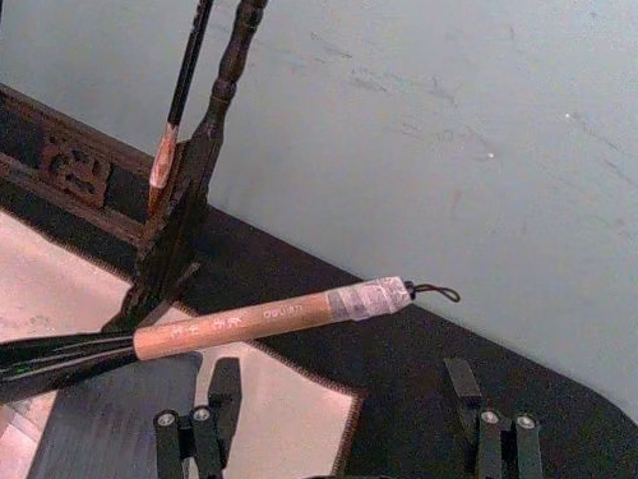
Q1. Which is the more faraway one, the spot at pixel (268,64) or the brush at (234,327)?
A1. The spot at pixel (268,64)

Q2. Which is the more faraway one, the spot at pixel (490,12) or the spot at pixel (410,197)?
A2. The spot at pixel (410,197)

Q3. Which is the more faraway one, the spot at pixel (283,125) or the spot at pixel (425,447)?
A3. The spot at pixel (283,125)

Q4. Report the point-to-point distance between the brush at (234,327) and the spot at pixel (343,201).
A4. About 26.7 cm

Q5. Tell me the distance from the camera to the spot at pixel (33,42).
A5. About 48.1 cm

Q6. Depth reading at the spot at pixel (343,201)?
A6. About 45.7 cm

